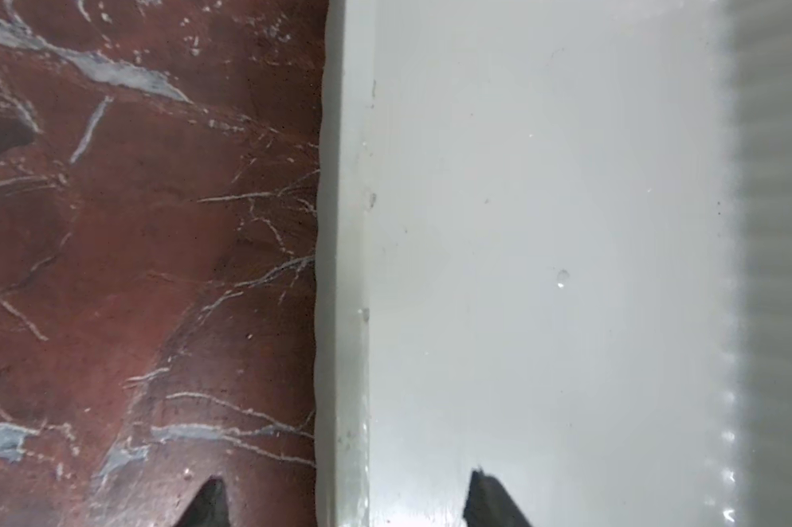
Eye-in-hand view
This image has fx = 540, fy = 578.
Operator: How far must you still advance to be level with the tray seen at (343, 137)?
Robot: 2.2 inches
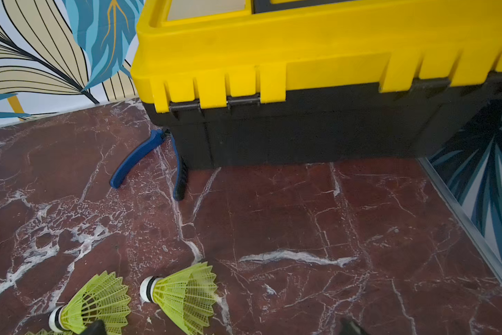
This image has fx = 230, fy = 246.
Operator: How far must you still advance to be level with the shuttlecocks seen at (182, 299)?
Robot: 3.4 inches
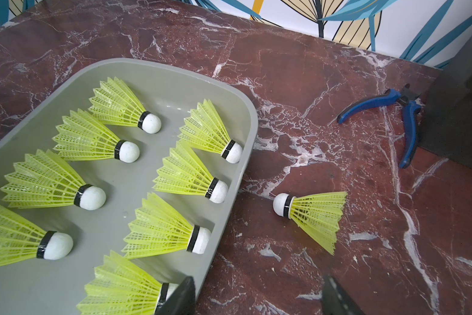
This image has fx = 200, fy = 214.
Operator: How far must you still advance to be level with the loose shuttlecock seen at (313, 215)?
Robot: 4.2 inches
